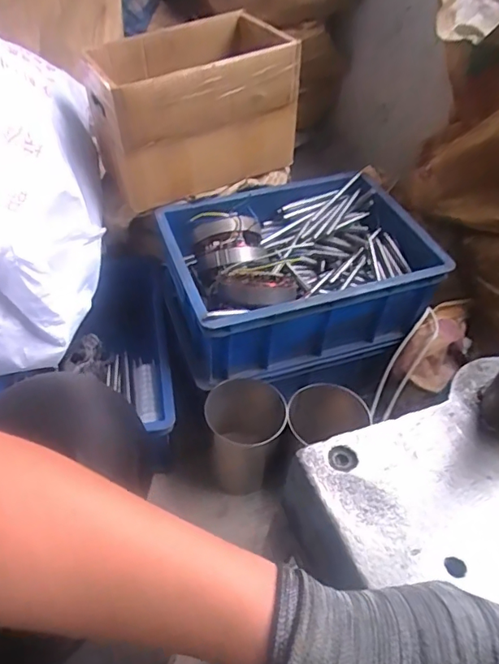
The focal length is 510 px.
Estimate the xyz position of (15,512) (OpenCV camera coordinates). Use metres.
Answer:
(-0.117, 0.090, 0.241)

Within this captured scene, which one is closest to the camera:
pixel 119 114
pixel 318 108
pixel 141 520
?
pixel 141 520

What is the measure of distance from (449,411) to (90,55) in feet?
2.657

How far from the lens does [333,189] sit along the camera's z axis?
3.268ft

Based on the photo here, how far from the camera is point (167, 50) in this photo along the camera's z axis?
90.1 centimetres

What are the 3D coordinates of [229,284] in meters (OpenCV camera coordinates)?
(-0.032, -0.069, 0.769)

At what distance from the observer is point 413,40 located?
4.401 ft

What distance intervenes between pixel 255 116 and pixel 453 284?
447mm

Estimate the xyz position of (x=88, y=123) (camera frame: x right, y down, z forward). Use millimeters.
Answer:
(-328, -420, 1045)

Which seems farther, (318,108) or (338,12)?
(318,108)

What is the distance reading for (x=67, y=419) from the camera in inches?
14.03

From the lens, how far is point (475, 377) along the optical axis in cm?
46.4

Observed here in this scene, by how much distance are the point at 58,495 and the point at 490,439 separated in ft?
1.094

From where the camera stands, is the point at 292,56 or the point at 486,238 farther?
the point at 486,238

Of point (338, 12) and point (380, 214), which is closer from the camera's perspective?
point (380, 214)

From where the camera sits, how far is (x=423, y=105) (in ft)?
4.695

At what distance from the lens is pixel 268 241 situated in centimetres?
93.0

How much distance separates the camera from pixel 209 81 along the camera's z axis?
0.811m

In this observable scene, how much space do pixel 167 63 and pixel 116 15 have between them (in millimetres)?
518

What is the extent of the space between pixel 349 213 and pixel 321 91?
37.71 inches

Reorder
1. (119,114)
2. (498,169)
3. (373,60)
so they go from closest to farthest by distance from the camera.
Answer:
(119,114) < (498,169) < (373,60)

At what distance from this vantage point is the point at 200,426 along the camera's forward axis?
2.961ft

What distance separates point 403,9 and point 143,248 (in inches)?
34.08
